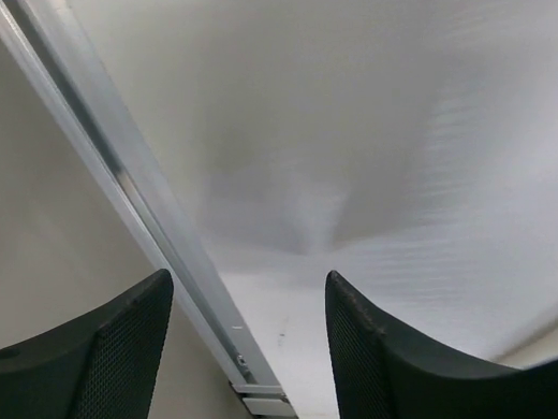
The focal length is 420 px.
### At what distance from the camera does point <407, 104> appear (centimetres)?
The camera is 12.0 cm from point <407, 104>.

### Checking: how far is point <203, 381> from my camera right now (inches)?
Looks like 10.1 in.

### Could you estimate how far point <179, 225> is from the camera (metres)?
Point <179, 225> sits about 0.176 m away.

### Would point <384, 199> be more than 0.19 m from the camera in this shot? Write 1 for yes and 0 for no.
0

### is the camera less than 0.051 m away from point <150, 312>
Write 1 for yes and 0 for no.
0

